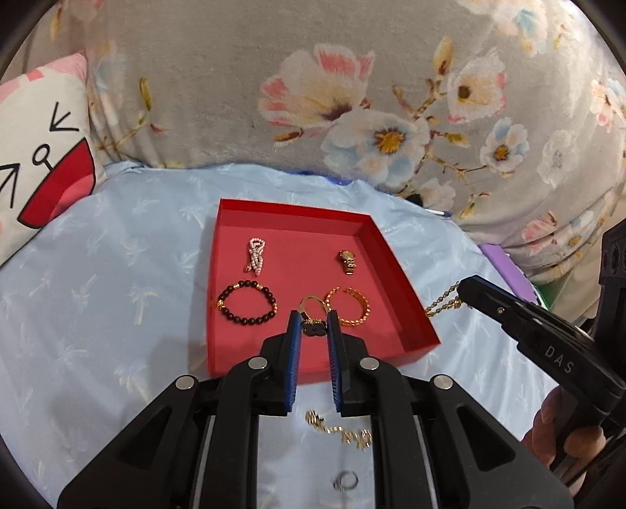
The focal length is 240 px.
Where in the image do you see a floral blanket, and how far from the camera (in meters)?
(313,98), 0.351 meters

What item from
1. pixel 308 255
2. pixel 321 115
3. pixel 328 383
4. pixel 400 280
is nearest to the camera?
pixel 328 383

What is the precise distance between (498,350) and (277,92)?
590mm

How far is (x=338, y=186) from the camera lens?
1.592 ft

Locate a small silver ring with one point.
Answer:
[344, 480]

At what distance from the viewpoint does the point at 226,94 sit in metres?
0.323

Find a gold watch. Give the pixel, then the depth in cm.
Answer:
[347,261], 34.3 cm

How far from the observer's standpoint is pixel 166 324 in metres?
0.209

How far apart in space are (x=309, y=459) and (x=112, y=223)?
1.253 ft

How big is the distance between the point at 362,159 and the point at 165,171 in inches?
15.66

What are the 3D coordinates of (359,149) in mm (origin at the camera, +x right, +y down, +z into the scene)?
(92, -210, 444)

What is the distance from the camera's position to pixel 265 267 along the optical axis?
12.14 inches

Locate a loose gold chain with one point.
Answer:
(340, 431)

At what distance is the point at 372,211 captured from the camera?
0.441 m

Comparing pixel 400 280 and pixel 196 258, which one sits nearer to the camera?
pixel 196 258

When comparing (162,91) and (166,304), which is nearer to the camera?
(166,304)

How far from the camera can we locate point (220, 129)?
0.377m

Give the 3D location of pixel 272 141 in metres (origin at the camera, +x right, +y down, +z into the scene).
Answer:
(-0.078, -0.213, 0.417)

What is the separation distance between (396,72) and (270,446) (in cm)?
52.8

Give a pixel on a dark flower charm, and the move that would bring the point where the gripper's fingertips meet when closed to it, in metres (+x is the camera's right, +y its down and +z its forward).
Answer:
[313, 328], offset (0.000, 0.005, -0.004)

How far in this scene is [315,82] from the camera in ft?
1.069

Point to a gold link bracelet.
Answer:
(350, 309)

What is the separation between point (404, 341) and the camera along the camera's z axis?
0.282 metres
